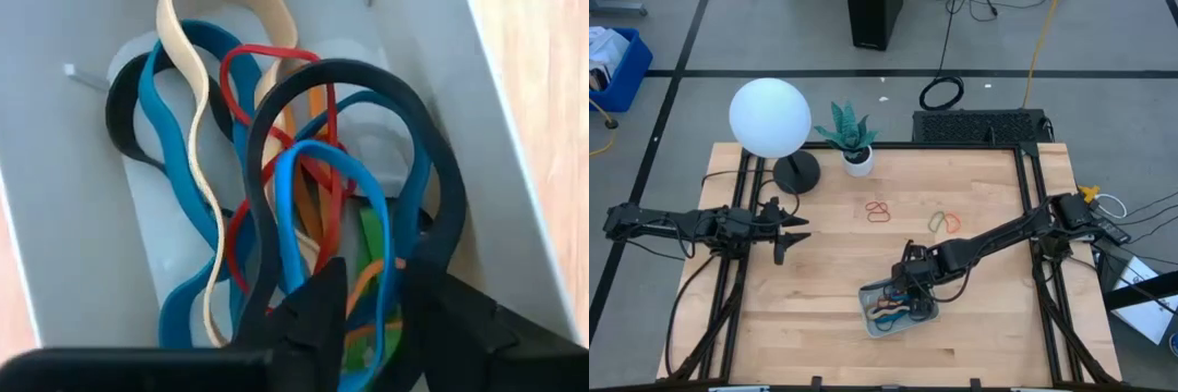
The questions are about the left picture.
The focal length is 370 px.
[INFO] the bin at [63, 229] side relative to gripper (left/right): left
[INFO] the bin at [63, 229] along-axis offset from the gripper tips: 1.8 cm
